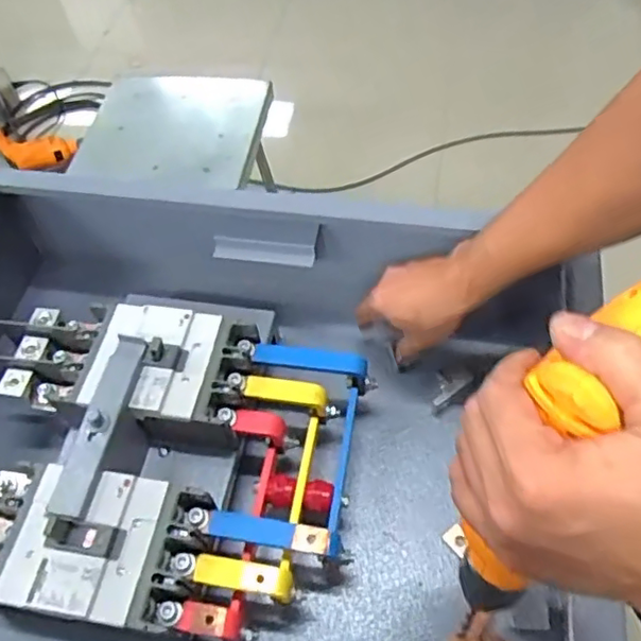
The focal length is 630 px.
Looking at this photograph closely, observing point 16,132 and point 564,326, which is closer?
point 564,326

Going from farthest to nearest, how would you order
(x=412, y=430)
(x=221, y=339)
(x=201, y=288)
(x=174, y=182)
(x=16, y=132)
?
(x=16, y=132), (x=174, y=182), (x=201, y=288), (x=412, y=430), (x=221, y=339)

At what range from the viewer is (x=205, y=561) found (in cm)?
48.3

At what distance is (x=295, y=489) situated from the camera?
53.4 centimetres

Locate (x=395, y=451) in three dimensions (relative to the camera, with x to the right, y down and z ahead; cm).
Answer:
(7.3, 12.7, 61.1)

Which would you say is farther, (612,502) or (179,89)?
(179,89)

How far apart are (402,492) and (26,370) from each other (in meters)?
0.364

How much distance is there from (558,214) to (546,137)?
139.0cm

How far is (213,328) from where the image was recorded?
0.570 meters

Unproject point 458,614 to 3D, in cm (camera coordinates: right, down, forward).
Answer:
(11.6, 24.7, 52.8)

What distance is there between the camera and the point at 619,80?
2.299 m

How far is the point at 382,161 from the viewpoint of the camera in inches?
102.14

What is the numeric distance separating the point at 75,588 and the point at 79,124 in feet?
5.713

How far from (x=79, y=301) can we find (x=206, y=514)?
0.356m

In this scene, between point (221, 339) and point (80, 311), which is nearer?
point (221, 339)

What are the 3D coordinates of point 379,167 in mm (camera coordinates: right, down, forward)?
(240, -626, 2566)

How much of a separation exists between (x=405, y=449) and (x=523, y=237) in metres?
0.250

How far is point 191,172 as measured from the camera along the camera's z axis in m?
1.210

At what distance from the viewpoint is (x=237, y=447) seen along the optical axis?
1.914ft

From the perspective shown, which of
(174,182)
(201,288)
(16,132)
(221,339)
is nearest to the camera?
(221,339)

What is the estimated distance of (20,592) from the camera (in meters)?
0.449

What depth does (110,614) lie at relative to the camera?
1.435 ft

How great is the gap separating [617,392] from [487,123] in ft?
7.896
